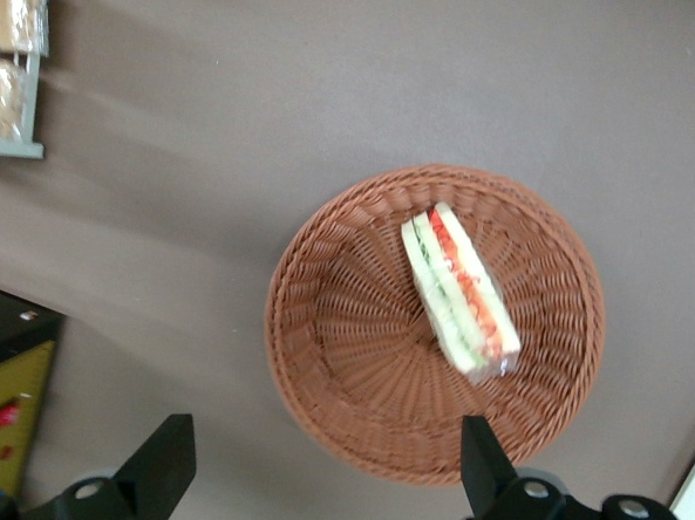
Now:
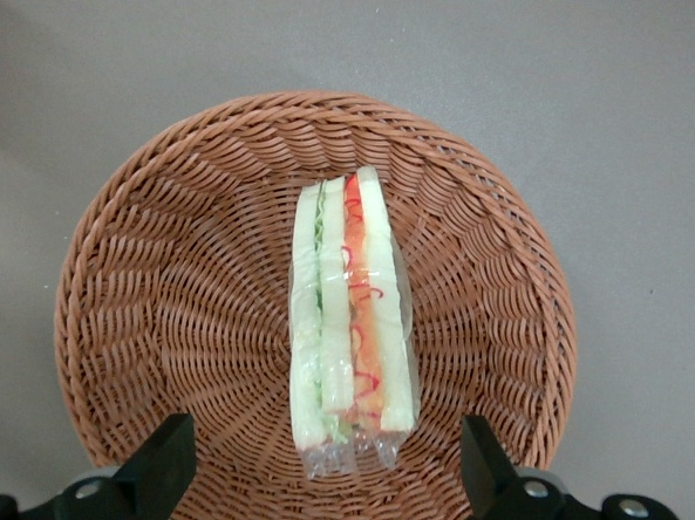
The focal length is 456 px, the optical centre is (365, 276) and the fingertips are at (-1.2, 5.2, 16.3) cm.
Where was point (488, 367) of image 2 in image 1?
[545, 311]
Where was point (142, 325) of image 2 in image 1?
[310, 338]
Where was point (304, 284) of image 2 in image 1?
[431, 285]
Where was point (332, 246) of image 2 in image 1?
[438, 259]
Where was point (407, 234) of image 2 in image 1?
[472, 237]
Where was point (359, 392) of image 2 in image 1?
[486, 336]
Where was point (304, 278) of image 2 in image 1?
[428, 281]
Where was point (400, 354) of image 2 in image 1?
[502, 311]
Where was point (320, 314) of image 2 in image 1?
[447, 300]
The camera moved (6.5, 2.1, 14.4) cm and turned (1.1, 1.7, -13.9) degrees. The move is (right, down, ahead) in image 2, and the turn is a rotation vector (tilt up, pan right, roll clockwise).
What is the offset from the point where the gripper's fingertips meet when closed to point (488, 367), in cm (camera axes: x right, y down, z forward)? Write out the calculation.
Same point in image 1: (545, 311)
Lens distortion: small
With the camera's turn undone = (545, 311) rotated by (-1.1, -1.7, 13.9) degrees = (516, 360)
Shift in x = 516 − 488 = 28 px
Pixels from centre = 516 − 365 = 151 px
Depth = (focal length × move right − pixels from centre × move ahead) ÷ shift = (456 × 6.5 − 151 × 14.4) ÷ 28 = (2964 − 2174.4) ÷ 28 = 789.6 ÷ 28 = 28.2 cm
Right of the camera = (x − centre x) × depth ÷ focal length = (488 − 365) × 28.2 ÷ 456 = 7.6 cm
Down from the camera = (y − centre y) × depth ÷ focal length = (367 − 276) × 28.2 ÷ 456 = 5.6 cm
Offset = (right, down, depth) − fingertips = (7.6, 5.6, 28.2) − (-1.2, 5.2, 16.3) = (8.8, 0.4, 11.9) cm
Between the fingers? no
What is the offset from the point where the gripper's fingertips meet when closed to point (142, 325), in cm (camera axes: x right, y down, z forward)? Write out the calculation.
Same point in image 1: (310, 338)
Lens distortion: small
With the camera's turn undone = (310, 338) rotated by (-1.1, -1.7, 13.9) degrees = (282, 330)
Shift in x = 282 − 142 = 140 px
Pixels from centre = 282 − 365 = -83 px
Depth = (focal length × move right − pixels from centre × move ahead) ÷ shift = (456 × 6.5 − (-83) × 14.4) ÷ 140 = (2964 − (-1195.2)) ÷ 140 = 4159.2 ÷ 140 = 29.7 cm
Right of the camera = (x − centre x) × depth ÷ focal length = (142 − 365) × 29.7 ÷ 456 = -14.5 cm
Down from the camera = (y − centre y) × depth ÷ focal length = (325 − 276) × 29.7 ÷ 456 = 3.2 cm
Offset = (right, down, depth) − fingertips = (-14.5, 3.2, 29.7) − (-1.2, 5.2, 16.3) = (-13.3, -2.0, 13.4) cm
Between the fingers? no
